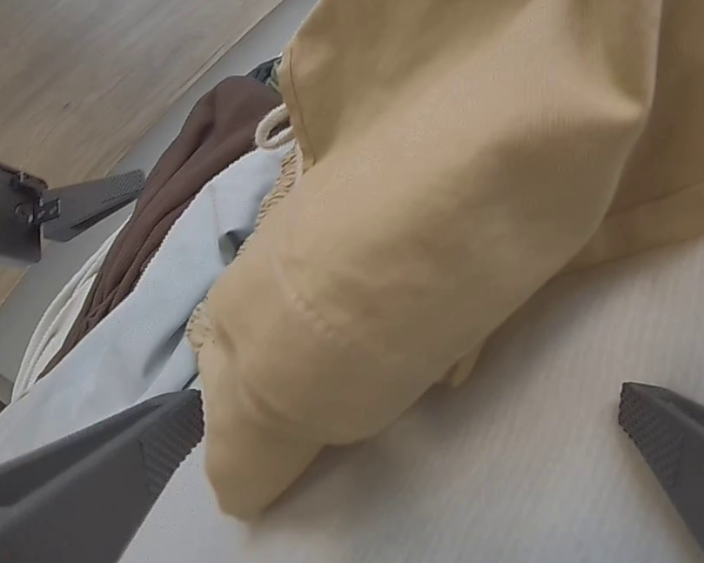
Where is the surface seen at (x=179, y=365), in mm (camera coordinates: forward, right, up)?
(256, -98, -50)

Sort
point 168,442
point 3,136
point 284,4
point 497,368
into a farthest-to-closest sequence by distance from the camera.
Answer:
point 284,4, point 3,136, point 497,368, point 168,442

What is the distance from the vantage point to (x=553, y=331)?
11.1cm

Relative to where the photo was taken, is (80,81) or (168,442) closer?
(168,442)

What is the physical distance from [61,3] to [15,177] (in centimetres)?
72.6

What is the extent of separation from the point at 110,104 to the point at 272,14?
40.2 centimetres

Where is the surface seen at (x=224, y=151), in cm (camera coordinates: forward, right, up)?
(33.2, -9.9, 9.6)

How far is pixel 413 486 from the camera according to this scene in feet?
0.377

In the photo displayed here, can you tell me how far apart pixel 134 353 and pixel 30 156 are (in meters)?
0.645

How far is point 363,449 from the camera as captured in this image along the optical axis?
13.5 cm

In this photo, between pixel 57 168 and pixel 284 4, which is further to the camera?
pixel 284 4

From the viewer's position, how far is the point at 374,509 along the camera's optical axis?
11.9 centimetres

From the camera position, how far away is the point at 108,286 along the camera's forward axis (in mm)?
364

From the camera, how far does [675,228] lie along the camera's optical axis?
0.309 ft

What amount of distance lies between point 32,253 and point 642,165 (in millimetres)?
289

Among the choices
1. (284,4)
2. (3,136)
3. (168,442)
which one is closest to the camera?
(168,442)

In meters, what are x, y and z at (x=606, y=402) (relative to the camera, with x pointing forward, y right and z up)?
(0.091, 0.055, -0.029)

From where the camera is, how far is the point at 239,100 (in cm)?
37.6

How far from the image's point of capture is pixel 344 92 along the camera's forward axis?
4.79 inches

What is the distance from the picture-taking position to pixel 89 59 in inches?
27.71

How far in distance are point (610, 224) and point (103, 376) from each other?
0.967 ft

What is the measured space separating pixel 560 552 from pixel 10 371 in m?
0.936
